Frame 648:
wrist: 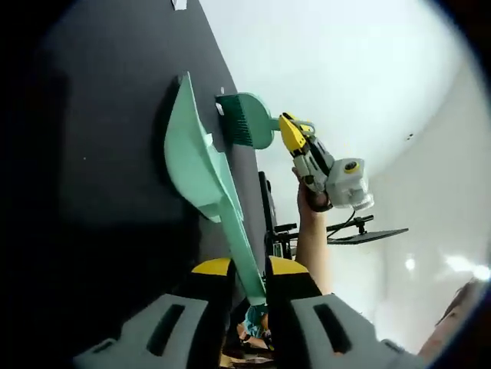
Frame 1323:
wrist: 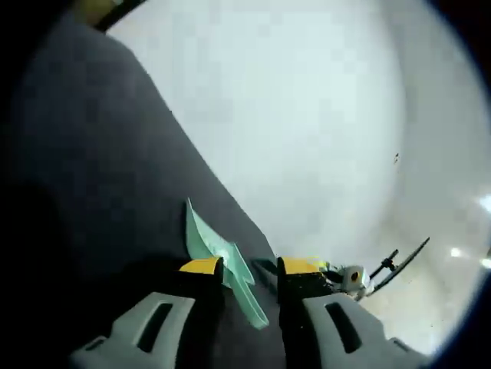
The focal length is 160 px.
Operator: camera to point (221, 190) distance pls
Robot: About 0.611 meters
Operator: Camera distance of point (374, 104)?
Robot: About 0.756 meters
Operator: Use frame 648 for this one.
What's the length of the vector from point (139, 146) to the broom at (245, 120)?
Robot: About 0.233 meters
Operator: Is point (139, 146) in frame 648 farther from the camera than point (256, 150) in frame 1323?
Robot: Nope
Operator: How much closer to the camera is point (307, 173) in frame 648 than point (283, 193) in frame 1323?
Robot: 0.635 meters
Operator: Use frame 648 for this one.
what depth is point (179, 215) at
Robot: About 0.121 meters
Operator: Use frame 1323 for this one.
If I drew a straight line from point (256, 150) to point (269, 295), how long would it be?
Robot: About 0.565 meters
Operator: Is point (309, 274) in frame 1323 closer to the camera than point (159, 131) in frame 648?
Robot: Yep
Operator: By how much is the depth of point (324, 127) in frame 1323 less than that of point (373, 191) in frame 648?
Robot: 1.301 meters
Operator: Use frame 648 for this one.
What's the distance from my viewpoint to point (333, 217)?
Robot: About 2.185 meters
